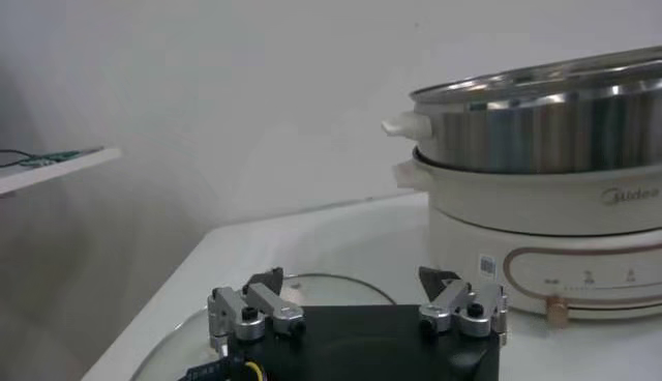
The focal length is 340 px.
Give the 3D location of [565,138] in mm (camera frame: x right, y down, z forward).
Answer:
(178, -43, 259)

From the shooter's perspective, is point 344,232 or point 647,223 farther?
point 344,232

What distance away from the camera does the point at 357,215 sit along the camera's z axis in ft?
2.177

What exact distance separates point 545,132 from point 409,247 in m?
0.283

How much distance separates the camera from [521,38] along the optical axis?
0.626 m

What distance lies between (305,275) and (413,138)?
242 mm

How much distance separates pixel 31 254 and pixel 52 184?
0.189 m

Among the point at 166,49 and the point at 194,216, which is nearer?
the point at 166,49

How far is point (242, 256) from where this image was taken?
58.3 centimetres

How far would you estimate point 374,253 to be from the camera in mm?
512

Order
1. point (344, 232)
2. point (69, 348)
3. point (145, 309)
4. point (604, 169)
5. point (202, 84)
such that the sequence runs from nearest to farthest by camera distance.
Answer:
point (604, 169), point (145, 309), point (344, 232), point (202, 84), point (69, 348)

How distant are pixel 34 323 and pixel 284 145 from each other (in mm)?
779

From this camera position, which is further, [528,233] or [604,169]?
[528,233]

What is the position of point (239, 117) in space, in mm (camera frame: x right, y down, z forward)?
(-191, -153, 683)

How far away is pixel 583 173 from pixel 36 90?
90.7cm

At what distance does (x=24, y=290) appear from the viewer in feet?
2.649

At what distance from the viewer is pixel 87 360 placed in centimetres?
86.9

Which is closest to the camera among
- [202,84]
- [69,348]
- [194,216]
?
[202,84]

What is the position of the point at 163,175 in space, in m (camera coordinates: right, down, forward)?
(-0.363, -0.039, 0.721)

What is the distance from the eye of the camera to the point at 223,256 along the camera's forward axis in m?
0.596

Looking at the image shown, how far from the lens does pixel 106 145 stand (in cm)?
70.3

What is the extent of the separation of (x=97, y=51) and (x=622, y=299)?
2.854ft

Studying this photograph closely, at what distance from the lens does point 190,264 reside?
58.8cm
